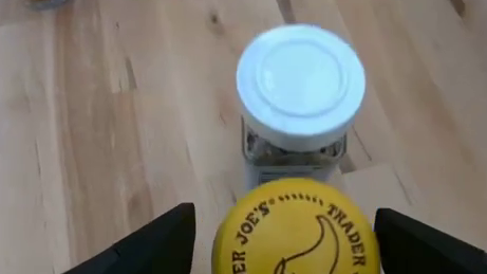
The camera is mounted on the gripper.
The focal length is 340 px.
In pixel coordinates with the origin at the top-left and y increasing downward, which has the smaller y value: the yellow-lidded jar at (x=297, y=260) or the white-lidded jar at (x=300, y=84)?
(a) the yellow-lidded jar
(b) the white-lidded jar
(b)
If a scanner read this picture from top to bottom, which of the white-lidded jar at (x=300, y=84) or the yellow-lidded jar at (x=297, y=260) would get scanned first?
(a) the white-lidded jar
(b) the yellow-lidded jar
(a)
